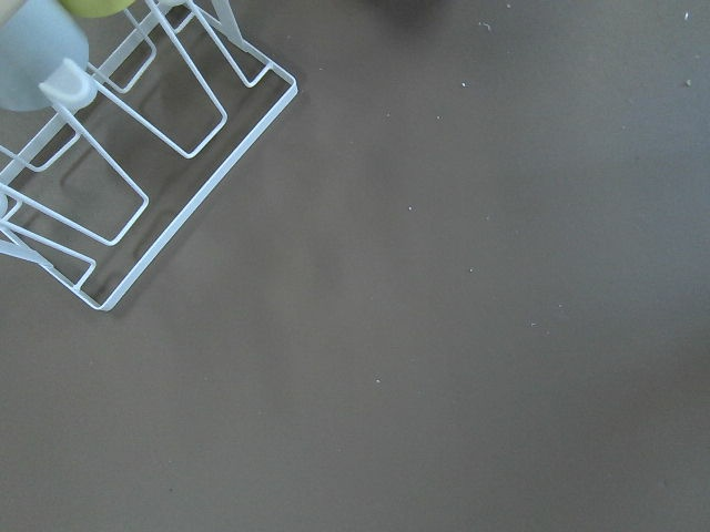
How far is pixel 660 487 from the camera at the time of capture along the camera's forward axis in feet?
1.205

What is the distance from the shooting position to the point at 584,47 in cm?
41.8

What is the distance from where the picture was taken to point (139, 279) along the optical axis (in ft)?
1.276

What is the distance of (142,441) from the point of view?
0.371 m

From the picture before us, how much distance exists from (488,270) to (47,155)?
35.4 cm

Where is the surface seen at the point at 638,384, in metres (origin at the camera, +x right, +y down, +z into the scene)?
(0.208, 0.085, 0.378)

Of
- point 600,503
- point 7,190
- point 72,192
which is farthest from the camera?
point 72,192

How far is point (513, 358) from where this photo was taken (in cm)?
38.1

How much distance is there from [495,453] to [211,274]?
0.808 feet

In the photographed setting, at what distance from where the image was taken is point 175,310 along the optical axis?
38.5 centimetres

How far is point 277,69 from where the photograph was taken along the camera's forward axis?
1.329ft

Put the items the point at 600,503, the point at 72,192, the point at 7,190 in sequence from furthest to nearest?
1. the point at 72,192
2. the point at 600,503
3. the point at 7,190

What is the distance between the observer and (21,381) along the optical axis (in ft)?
1.237

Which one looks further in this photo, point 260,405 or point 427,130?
point 427,130

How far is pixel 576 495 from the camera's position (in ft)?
1.202

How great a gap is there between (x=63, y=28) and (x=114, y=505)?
317mm

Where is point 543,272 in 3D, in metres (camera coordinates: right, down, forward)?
(0.142, 0.002, 0.390)

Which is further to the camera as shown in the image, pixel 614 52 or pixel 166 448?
pixel 614 52

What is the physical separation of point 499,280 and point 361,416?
5.67 inches

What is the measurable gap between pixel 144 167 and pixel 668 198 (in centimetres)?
40.7

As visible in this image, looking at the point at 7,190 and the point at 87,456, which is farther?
the point at 87,456

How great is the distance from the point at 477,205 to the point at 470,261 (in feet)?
0.144

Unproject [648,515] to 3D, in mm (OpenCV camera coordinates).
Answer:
(208, 176, 364)
